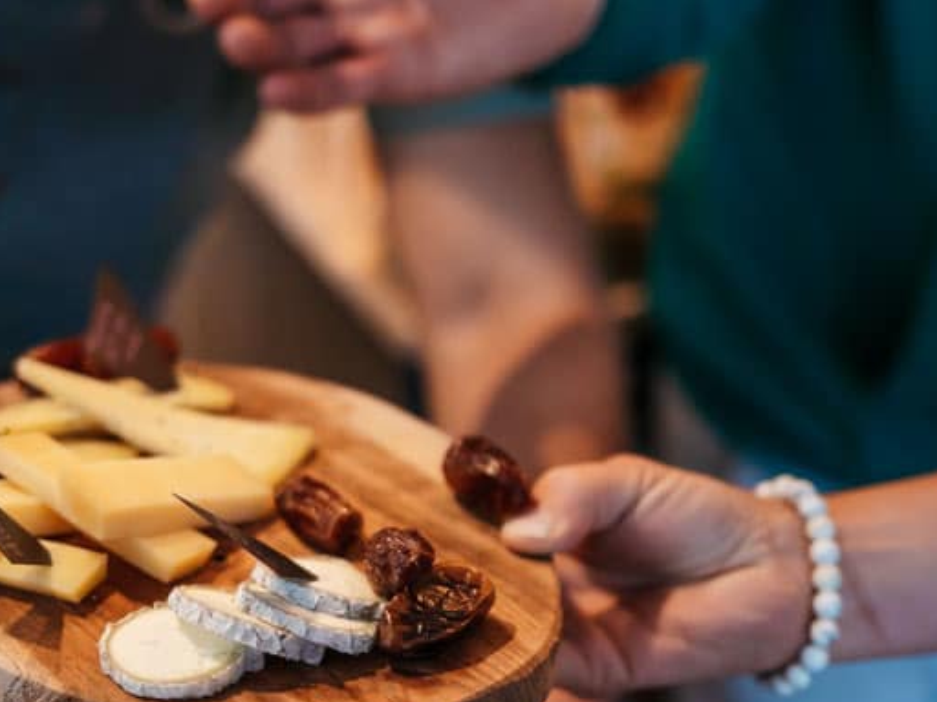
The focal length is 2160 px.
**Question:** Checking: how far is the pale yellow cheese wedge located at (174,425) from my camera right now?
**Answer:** ~72.8 centimetres

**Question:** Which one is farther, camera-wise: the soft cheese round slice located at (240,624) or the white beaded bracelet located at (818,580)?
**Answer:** The white beaded bracelet

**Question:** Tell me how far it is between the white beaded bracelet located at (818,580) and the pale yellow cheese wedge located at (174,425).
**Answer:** ~23.3 centimetres

